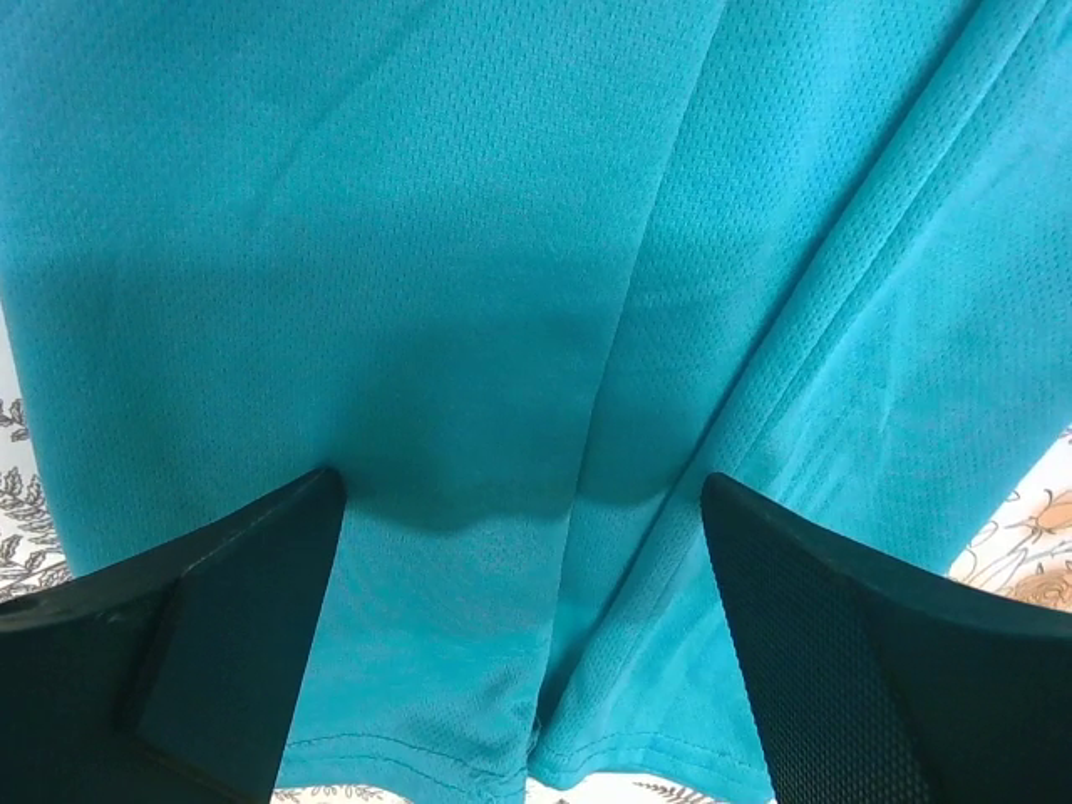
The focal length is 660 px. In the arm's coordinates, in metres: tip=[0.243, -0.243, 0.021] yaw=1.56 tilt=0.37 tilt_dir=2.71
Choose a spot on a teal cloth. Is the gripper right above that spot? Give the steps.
Teal cloth: at (526, 263)
Spot straight below the gripper: (516, 487)
Gap right in the image: about 0.001 m
Gap up in the image: about 0.053 m
Image right, in the arm's axes = (cos(yaw), sin(yaw)) = (cos(1.56), sin(1.56)) = (0.011, 1.000)
Image up, in the arm's axes = (-sin(yaw), cos(yaw)) = (-1.000, 0.011)
Move = gap right * image right + gap up * image up = 0.001 * (0.011, 1.000) + 0.053 * (-1.000, 0.011) = (-0.053, 0.002) m
Goal = tip + move = (0.243, -0.243) + (-0.053, 0.002) = (0.190, -0.241) m
Distance to move = sqrt((-0.053)^2 + 0.002^2) = 0.053 m
Lined up (within 0.02 m)? 0.053 >= 0.02, so no
